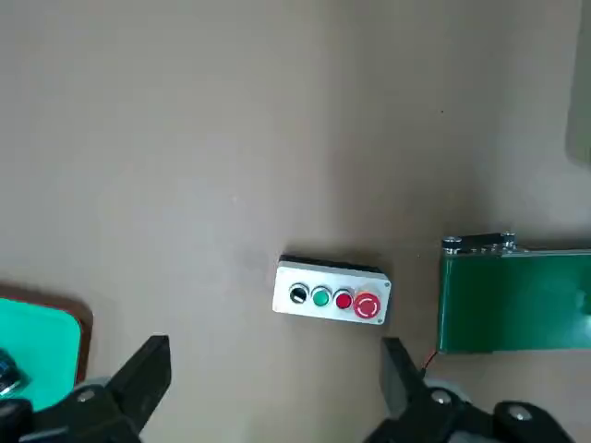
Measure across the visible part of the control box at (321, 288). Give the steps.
True size ≈ 17.2 cm
Edge pixels: (274, 282), (389, 298)
Size in pixels = √((389 − 274)² + (298 − 282)²) = 116 px
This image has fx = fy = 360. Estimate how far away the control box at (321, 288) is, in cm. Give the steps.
Depth = focal length × true size / size in pixels = 360 × 17.2 / 116 = 53.4 cm
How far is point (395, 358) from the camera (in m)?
0.121
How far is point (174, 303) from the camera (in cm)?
60.3
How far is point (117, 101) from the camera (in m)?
0.542
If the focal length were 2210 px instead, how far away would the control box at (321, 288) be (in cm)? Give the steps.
Depth = focal length × true size / size in pixels = 2210 × 17.2 / 116 = 327.7 cm
